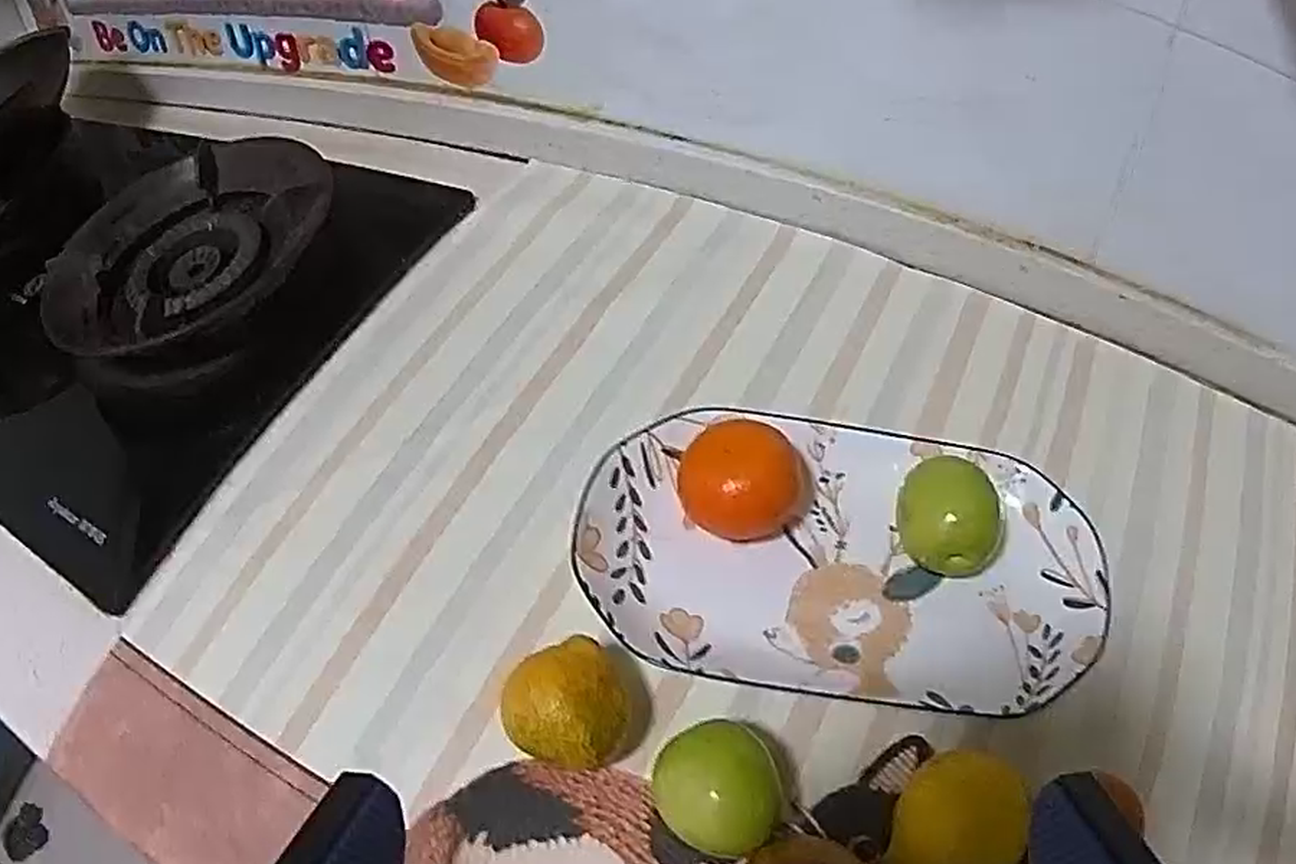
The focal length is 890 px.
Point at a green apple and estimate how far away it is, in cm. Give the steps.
Pixel: (717, 785)
Endpoints: (672, 735), (771, 834)
Size in the image = √((771 - 672)² + (834 - 735)²) = 140 px
Physical size ≈ 6.0 cm
Distance = focal length × physical size / size in the image = 890 × 6.0 / 140 = 38.1 cm
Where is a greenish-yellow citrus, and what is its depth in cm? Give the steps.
Pixel: (570, 703)
Endpoints: (501, 702), (628, 702)
Size in the image = 628 - 501 = 127 px
Physical size ≈ 5.5 cm
Distance = focal length × physical size / size in the image = 890 × 5.5 / 127 = 38.5 cm
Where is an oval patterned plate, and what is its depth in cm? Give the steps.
Pixel: (995, 667)
Endpoints: (573, 522), (1113, 598)
Size in the image = √((1113 - 573)² + (598 - 522)²) = 545 px
Physical size ≈ 28.4 cm
Distance = focal length × physical size / size in the image = 890 × 28.4 / 545 = 46.4 cm
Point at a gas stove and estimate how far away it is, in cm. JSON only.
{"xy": [189, 321], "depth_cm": 52.0}
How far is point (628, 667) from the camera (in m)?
0.43
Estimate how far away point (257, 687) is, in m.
0.42
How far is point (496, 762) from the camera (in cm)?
40.7
